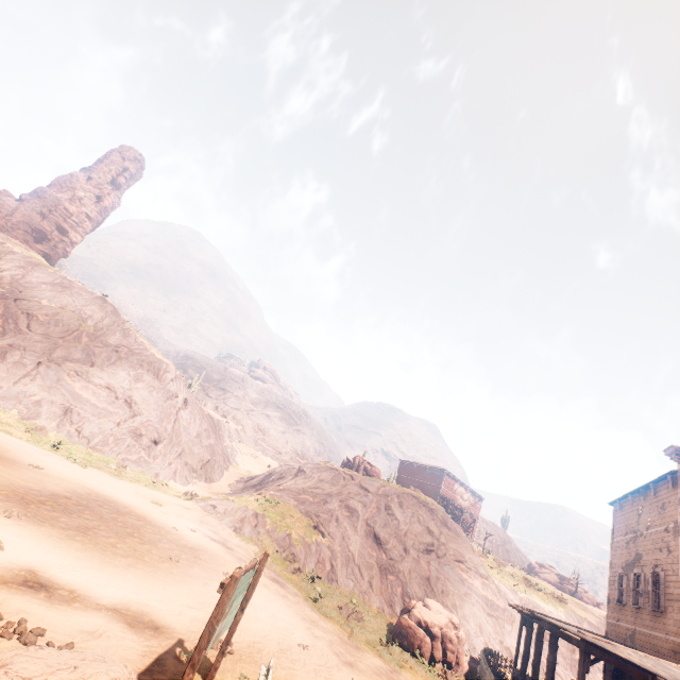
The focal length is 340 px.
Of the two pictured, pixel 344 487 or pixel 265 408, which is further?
pixel 265 408

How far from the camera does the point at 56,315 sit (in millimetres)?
30578

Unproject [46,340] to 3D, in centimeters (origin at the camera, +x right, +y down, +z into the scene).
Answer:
(-2421, 4, 2802)

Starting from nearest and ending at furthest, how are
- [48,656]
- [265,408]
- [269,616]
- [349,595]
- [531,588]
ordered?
[48,656] < [269,616] < [349,595] < [531,588] < [265,408]

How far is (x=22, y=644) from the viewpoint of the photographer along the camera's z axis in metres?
5.26

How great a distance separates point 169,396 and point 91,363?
704 cm

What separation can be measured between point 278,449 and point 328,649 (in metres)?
50.0

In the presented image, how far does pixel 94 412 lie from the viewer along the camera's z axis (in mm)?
26562

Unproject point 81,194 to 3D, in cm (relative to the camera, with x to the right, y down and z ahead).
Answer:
(-4128, -2314, 5425)

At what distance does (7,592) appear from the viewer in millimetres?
6234

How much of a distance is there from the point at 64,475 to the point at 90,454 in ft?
28.3

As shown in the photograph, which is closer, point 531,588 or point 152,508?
point 152,508

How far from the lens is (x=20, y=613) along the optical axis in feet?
19.3

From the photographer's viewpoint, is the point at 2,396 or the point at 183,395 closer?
the point at 2,396

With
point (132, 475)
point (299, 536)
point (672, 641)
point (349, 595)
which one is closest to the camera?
point (672, 641)

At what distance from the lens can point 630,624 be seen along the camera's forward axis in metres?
15.8

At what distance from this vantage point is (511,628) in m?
24.2

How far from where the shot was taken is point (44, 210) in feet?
167

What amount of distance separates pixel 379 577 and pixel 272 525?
7936 mm

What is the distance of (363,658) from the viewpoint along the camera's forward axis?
469 inches

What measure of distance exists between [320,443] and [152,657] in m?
63.8

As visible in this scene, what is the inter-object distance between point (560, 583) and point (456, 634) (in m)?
51.5

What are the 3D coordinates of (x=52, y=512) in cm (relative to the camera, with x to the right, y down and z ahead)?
(-938, 564, 1110)
